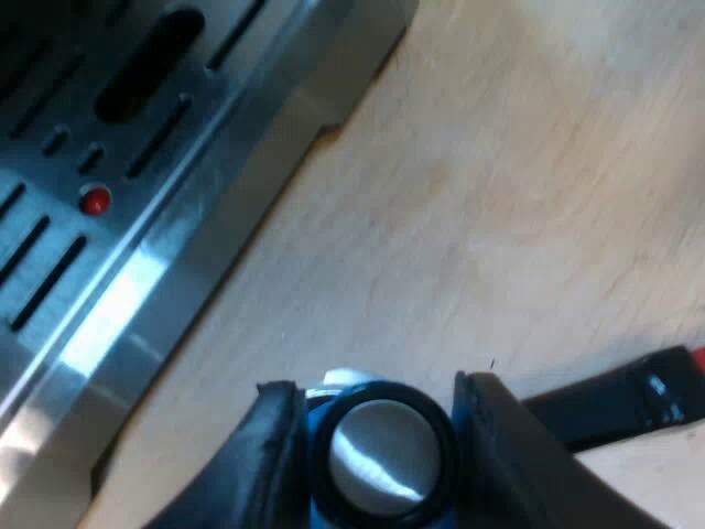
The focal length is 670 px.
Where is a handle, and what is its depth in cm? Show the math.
Location: (617, 399)
Endpoints: (613, 370), (630, 438)
Span in pixels = sqrt((630 - 613)^2 + (438 - 370)^2) = 70 px
Real span ≈ 2.2 cm
Distance = focal length * real span / span in pixels = 670 * 2.2 / 70 = 21.1 cm
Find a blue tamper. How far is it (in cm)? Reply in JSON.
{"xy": [380, 457], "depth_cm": 10.4}
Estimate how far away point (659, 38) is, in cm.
30.2
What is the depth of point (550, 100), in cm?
29.3
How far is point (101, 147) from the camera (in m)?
0.232
